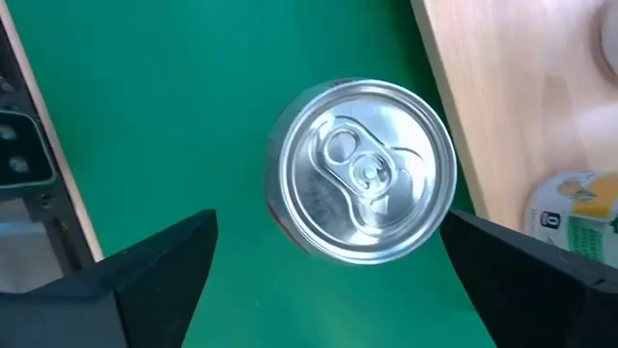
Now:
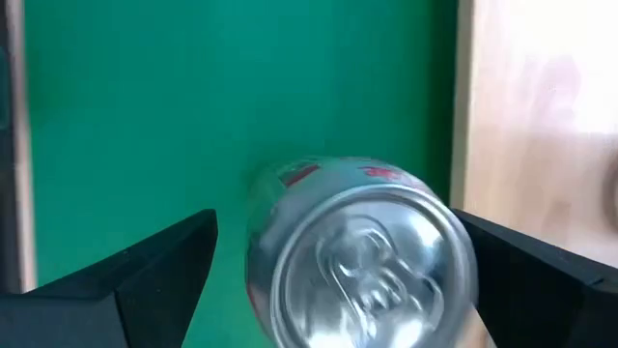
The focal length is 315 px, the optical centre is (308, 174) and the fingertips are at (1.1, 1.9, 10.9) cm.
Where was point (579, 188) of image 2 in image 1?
[568, 54]
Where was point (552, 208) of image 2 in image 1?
[546, 85]
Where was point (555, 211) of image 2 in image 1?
[551, 88]
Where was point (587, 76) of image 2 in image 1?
out of view
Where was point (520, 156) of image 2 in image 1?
[493, 32]
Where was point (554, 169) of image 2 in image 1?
[534, 43]
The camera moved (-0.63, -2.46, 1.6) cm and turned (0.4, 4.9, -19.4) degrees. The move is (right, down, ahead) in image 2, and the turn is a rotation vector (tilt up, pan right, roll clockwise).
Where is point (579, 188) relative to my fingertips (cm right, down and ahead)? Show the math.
Same point in image 1: (568, 54)
Lens distortion: small
With the camera's turn undone = (568, 54) rotated by (-0.4, -4.9, 19.4) degrees = (548, 147)
Shift in y = 147 - 188 = -41 px
Pixels from centre = 147 - 174 = -27 px
Depth = (focal length * move down - pixels from centre * move ahead) / shift = (315 * (-2.46) - (-27) * 1.6) / (-41) = (-774.9 - (-43.2)) / (-41) = -731.7 / (-41) = 17.8 cm
Right of the camera: about 15.6 cm
Down from the camera: about 0.8 cm
Offset = (right, down, depth) - fingertips = (15.6, 0.8, 17.8) - (1.1, 1.9, 10.9) = (14.5, -1.1, 6.9) cm
If I closed now, would that point be between the fingertips? no
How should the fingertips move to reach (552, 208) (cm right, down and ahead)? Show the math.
Same point in image 1: (546, 85)
Lens distortion: small
With the camera's turn undone = (546, 85) rotated by (-0.4, -4.9, 19.4) degrees = (521, 167)
Shift in y = 167 - 208 = -41 px
Pixels from centre = 167 - 174 = -7 px
Depth = (focal length * move down - pixels from centre * move ahead) / shift = (315 * (-2.46) - (-7) * 1.6) / (-41) = (-774.9 - (-11.2)) / (-41) = -763.7 / (-41) = 18.6 cm
Right of the camera: about 14.7 cm
Down from the camera: about 2.0 cm
Offset = (right, down, depth) - fingertips = (14.7, 2.0, 18.6) - (1.1, 1.9, 10.9) = (13.6, 0.1, 7.7) cm
If I closed now, would that point be between the fingertips? no
